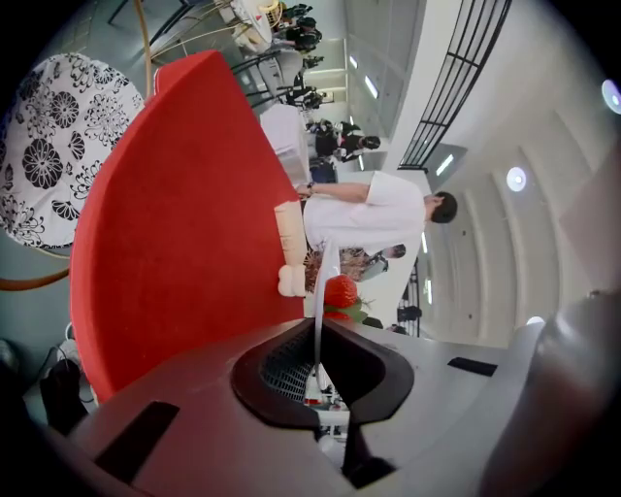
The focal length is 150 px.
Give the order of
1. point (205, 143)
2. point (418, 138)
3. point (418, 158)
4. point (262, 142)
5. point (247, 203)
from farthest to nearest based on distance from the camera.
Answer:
point (418, 158) → point (418, 138) → point (262, 142) → point (247, 203) → point (205, 143)

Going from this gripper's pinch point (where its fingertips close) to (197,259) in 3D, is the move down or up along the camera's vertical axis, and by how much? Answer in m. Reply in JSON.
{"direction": "up", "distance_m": 0.039}

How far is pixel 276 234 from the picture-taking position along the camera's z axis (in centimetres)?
40.5

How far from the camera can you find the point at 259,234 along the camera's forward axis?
12.37 inches

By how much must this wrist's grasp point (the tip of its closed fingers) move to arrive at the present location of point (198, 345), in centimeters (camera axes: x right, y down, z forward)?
(-14.6, 6.3, 1.9)

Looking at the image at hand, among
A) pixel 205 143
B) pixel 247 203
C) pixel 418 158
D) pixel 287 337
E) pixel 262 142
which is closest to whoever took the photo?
pixel 287 337

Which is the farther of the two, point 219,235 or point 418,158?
point 418,158

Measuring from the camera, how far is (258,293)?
29.1 cm

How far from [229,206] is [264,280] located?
17.8 cm

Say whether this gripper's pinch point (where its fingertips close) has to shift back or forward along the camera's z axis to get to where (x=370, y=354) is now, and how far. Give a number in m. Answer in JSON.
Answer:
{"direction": "back", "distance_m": 0.051}

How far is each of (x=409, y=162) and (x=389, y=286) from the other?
3326mm

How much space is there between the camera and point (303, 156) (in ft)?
4.287

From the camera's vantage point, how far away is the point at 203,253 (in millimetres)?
161

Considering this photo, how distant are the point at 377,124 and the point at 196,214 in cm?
428.3

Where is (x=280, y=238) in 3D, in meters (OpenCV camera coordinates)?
(-0.099, -0.028, 0.435)

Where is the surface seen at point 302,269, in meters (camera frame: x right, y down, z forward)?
(-0.032, 0.060, 0.402)

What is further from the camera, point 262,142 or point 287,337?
point 262,142

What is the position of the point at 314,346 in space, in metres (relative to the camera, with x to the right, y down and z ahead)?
(0.001, 0.072, 0.095)

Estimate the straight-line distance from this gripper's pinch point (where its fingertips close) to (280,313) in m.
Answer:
0.333

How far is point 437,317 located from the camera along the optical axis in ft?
12.746

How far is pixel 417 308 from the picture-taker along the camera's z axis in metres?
4.060

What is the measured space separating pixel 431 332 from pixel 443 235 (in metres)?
3.426

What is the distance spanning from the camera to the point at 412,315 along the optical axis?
403.8 cm

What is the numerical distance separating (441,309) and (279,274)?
6.047 meters

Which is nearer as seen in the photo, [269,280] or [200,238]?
[200,238]

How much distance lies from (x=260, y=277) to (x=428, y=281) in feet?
18.492

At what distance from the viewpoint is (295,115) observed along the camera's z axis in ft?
3.549
